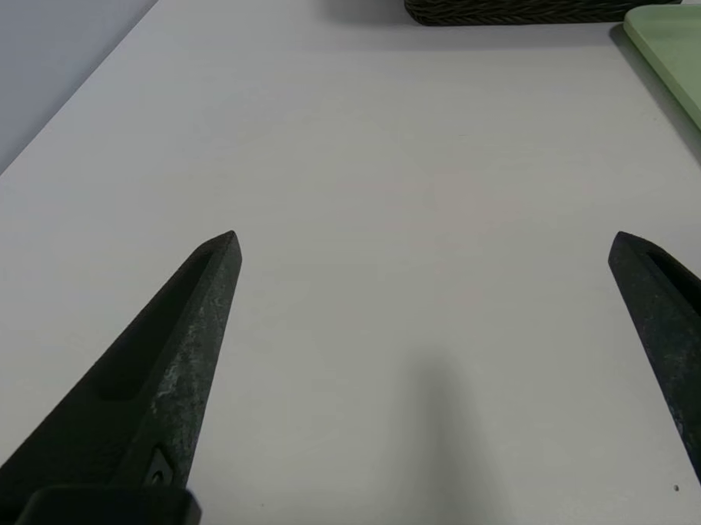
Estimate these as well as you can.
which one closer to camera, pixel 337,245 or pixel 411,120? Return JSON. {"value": "pixel 337,245"}
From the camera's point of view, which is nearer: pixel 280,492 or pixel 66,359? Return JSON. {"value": "pixel 280,492"}
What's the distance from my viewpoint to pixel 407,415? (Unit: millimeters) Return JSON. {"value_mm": 189}
